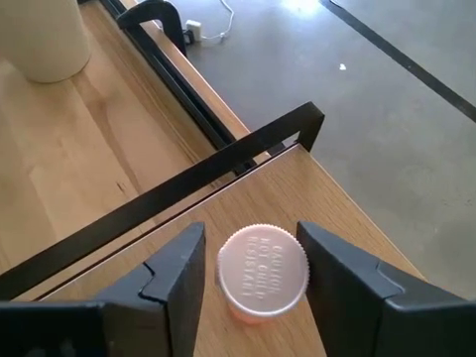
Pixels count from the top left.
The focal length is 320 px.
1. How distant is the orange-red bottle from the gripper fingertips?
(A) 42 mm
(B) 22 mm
B
